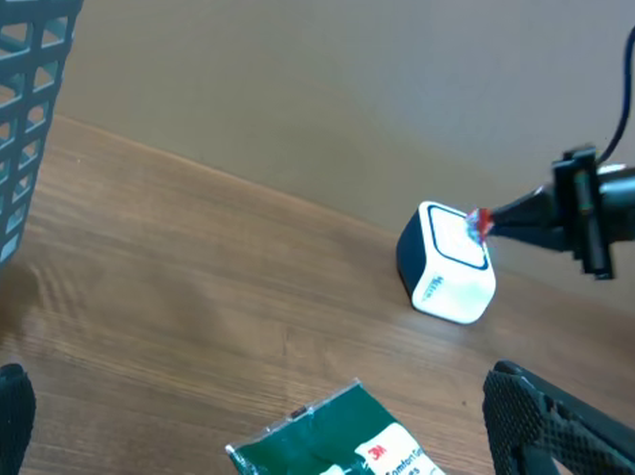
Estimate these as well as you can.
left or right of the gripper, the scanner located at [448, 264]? right
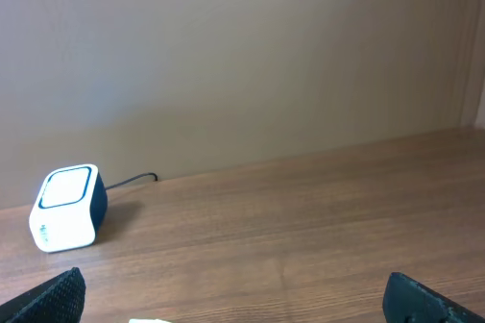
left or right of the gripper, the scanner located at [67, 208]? left
